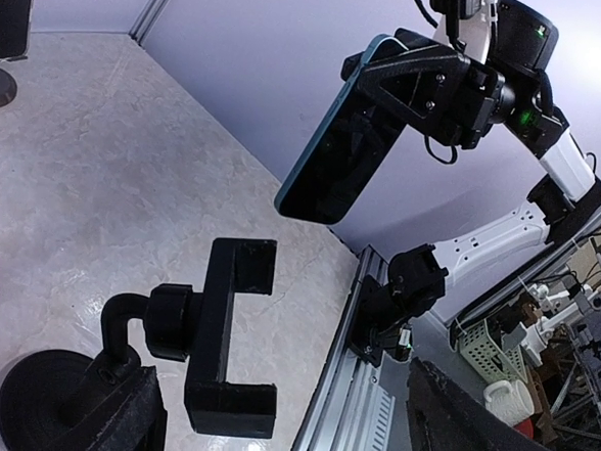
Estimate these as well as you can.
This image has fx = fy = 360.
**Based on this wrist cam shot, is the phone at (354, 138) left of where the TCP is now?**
Nope

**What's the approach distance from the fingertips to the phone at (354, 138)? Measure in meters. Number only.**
0.173

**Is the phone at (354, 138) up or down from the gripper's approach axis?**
up

